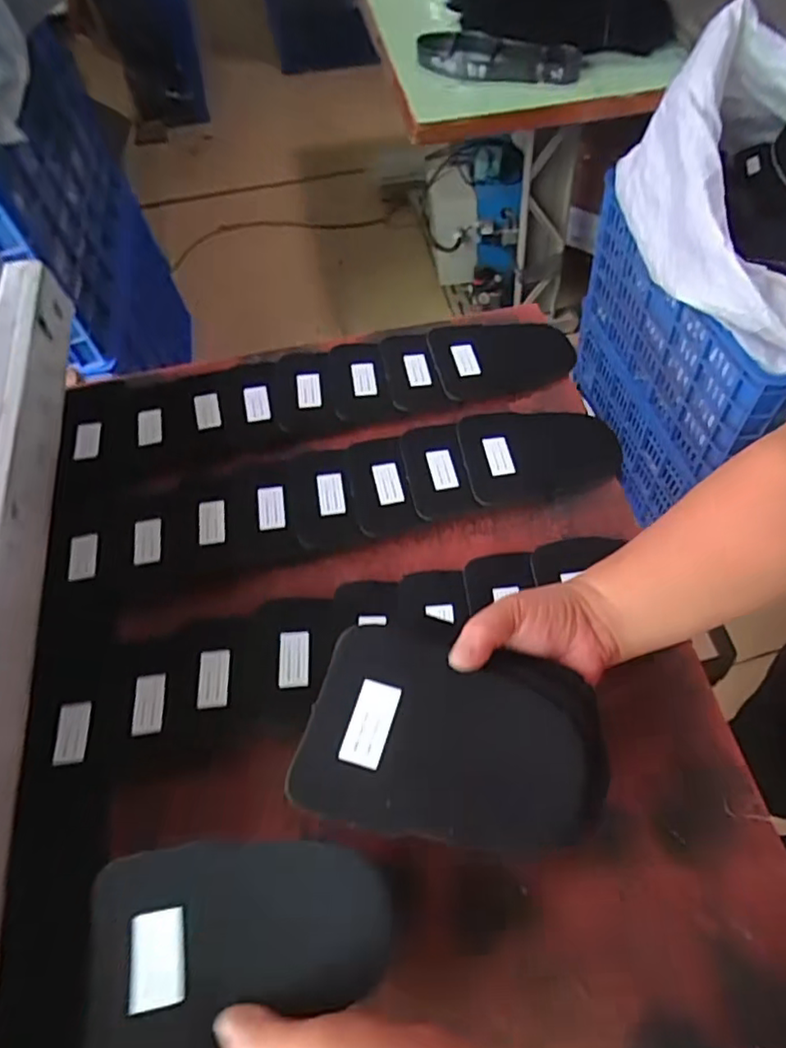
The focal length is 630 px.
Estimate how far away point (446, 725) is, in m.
0.321
